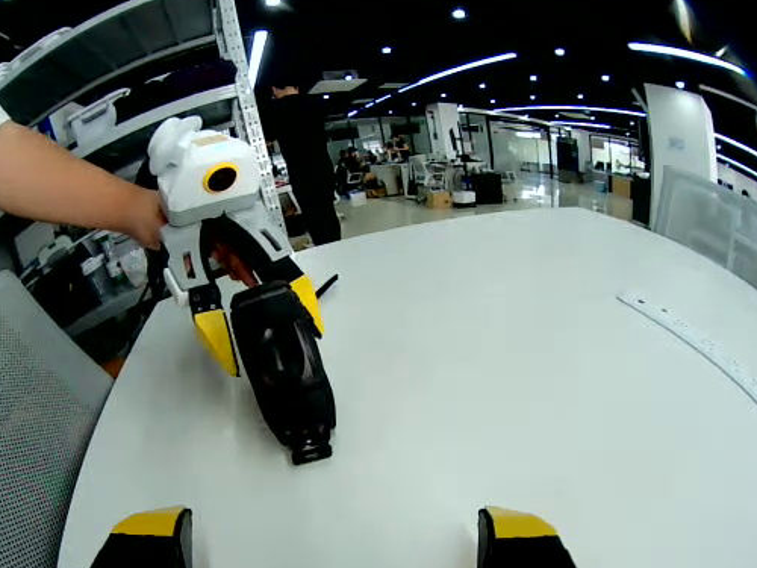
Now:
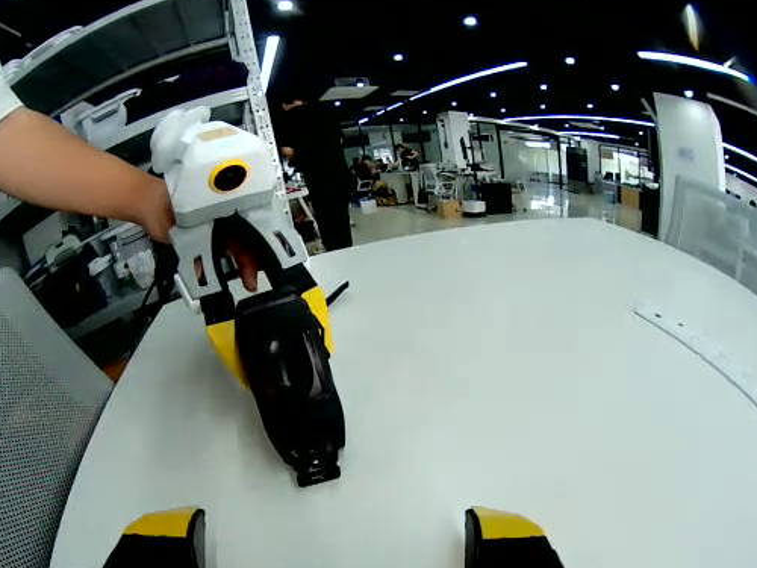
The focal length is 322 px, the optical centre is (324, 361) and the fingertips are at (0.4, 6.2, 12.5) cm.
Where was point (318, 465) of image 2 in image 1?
[312, 445]
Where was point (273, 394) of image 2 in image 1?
[268, 381]
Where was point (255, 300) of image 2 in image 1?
[249, 294]
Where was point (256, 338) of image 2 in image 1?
[247, 332]
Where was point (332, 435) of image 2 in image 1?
[324, 417]
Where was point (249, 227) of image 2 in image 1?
[236, 227]
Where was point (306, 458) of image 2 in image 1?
[300, 438]
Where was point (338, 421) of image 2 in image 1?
[329, 404]
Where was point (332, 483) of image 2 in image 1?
[325, 467]
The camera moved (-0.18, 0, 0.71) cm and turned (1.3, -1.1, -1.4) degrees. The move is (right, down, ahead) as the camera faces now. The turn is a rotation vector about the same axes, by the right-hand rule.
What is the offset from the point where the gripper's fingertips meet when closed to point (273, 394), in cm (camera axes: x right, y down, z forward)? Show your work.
In image 1: (268, 381)
Lens distortion: small
Without the rotation = (268, 381) rotated by (-1.3, 1.1, 1.4) degrees = (274, 387)
Disparity in y = 387 - 394 = -7 px, too small to triangulate
Depth ≈ 15.8 cm
Right of the camera = (x - centre x) × depth / focal length = (273 - 324) × 15.8 / 322 = -2.5 cm
Down from the camera = (y - centre y) × depth / focal length = (394 - 361) × 15.8 / 322 = 1.6 cm
Offset = (right, down, depth) - fingertips = (-2.5, 1.6, 15.8) - (0.4, 6.2, 12.5) = (-2.9, -4.6, 3.3) cm
Between the fingers? no
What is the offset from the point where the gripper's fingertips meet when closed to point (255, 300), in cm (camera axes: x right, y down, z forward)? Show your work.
In image 1: (249, 294)
Lens distortion: small
Without the rotation = (249, 294) rotated by (-1.3, 1.1, 1.4) degrees = (257, 300)
Disparity in x = 257 - 255 = 2 px, too small to triangulate
Depth ≈ 17.3 cm
Right of the camera ≈ -3.8 cm
Down from the camera ≈ -3.4 cm
Offset = (right, down, depth) - fingertips = (-3.8, -3.4, 17.3) - (0.4, 6.2, 12.5) = (-4.2, -9.6, 4.8) cm
Between the fingers? no
